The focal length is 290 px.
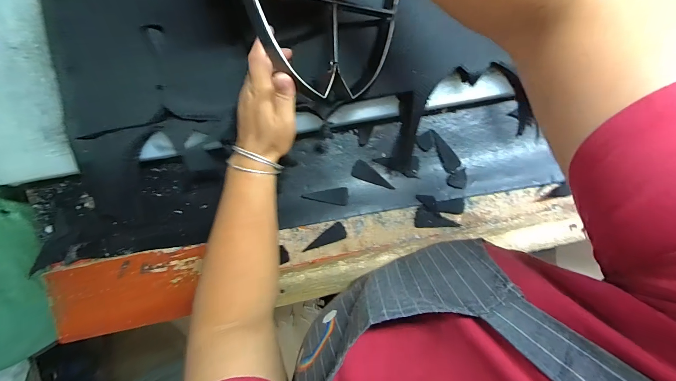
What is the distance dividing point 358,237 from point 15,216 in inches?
21.84

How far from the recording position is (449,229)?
443 millimetres

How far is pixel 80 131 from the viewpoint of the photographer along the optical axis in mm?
383

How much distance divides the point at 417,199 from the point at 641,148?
0.293m

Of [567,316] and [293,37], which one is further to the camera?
[293,37]

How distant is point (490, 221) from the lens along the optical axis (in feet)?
1.463

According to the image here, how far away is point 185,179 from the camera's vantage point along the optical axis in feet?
1.490

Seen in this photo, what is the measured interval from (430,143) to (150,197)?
439mm

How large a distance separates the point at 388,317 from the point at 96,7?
49.4cm

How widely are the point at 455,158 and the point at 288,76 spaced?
283 mm

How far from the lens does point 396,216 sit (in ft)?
1.453

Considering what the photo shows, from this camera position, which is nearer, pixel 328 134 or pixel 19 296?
pixel 328 134

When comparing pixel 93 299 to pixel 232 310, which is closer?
pixel 232 310

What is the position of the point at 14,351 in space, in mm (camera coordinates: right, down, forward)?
(-560, 278, 507)

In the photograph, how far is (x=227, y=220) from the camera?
33.8 centimetres

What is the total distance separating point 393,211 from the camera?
44.2 cm

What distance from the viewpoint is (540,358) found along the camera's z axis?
0.535 feet

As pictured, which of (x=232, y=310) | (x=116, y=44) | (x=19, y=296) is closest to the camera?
(x=232, y=310)

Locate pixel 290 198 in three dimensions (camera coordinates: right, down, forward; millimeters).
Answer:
(-73, 13, 450)

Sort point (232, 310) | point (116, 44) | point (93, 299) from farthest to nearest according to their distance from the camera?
point (93, 299), point (116, 44), point (232, 310)

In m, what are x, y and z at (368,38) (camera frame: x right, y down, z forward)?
(0.042, -0.204, 0.393)

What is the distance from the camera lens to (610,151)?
0.162 metres
